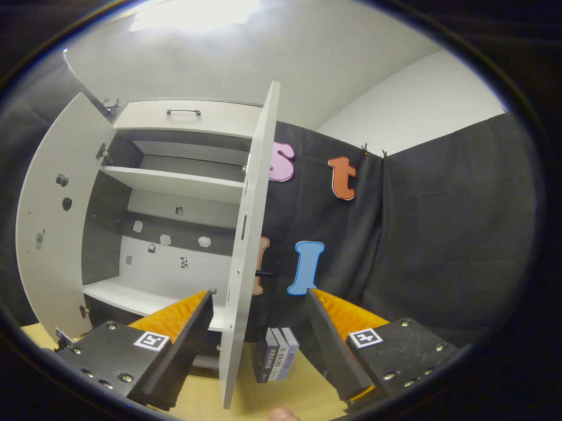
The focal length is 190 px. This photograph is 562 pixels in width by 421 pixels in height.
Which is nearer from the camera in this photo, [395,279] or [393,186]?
[395,279]

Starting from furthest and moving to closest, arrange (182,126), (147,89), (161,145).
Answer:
(147,89) > (161,145) > (182,126)

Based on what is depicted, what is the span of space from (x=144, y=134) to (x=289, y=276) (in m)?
0.863

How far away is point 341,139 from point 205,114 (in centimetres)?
138.6

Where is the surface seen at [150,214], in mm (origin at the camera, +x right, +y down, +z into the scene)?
(-525, 15, 615)

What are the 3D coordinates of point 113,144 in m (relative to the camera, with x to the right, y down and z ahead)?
(-0.506, -0.245, 0.366)

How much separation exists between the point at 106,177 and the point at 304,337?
3.953 ft

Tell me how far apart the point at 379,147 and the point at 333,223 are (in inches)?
28.52

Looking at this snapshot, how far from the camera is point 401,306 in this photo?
61.5 centimetres

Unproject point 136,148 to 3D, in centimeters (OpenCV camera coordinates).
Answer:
(-55.5, -28.6, 53.0)

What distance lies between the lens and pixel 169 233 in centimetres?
63.2

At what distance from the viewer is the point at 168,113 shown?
41.0 cm

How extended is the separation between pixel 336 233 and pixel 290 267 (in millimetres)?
293

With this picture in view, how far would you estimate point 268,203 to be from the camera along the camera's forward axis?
824 mm

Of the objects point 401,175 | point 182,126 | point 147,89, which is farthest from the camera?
point 147,89

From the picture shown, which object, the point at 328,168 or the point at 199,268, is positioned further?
the point at 328,168

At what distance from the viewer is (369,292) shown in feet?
2.724

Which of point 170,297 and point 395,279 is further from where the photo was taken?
point 395,279

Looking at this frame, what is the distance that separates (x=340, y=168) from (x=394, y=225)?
439 millimetres

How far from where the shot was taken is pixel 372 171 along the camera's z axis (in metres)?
0.972

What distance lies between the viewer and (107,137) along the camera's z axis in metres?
0.317

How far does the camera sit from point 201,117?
1.450ft

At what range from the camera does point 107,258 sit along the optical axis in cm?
43.4
